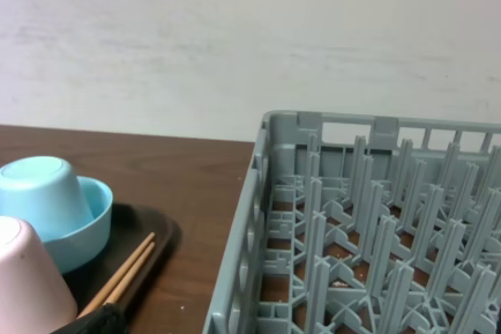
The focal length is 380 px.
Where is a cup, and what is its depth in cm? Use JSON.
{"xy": [38, 193], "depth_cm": 29.2}
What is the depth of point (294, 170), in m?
0.445
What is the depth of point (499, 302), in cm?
30.4
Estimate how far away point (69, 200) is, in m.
0.313
